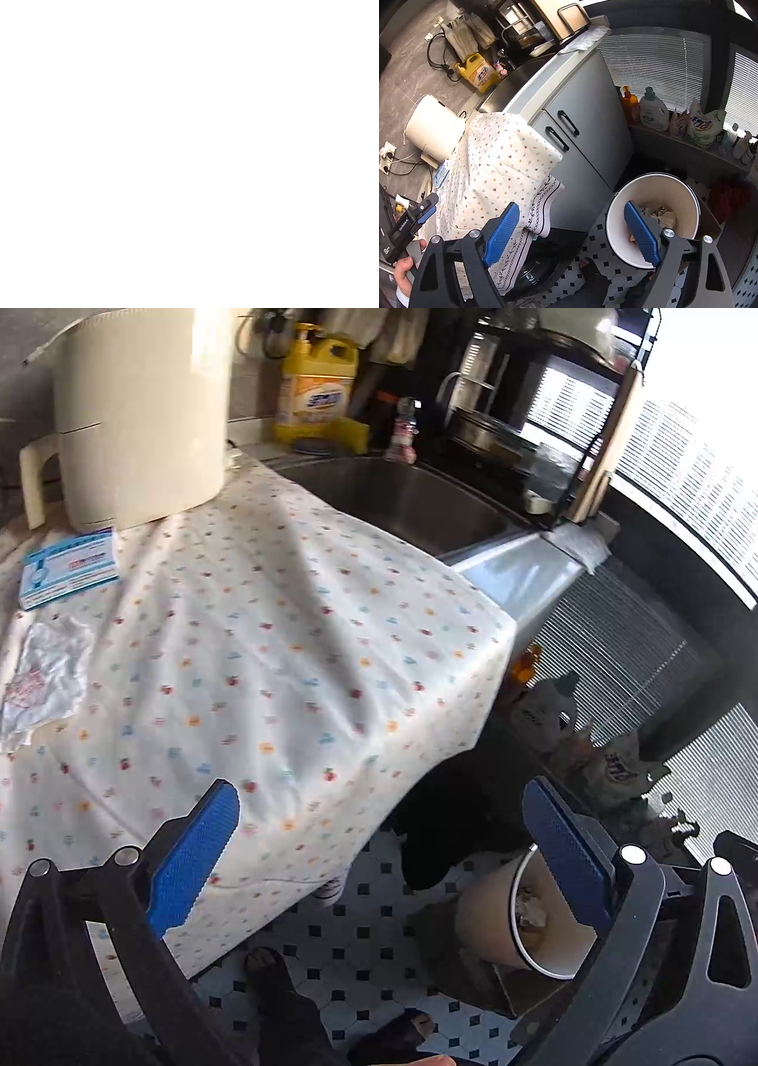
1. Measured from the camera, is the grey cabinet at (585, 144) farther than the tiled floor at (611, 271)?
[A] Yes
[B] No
B
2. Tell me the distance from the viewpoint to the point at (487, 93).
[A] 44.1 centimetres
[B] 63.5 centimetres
B
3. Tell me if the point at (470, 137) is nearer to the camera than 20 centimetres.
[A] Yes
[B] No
B
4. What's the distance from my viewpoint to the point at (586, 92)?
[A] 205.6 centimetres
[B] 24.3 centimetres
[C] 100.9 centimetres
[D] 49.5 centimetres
D
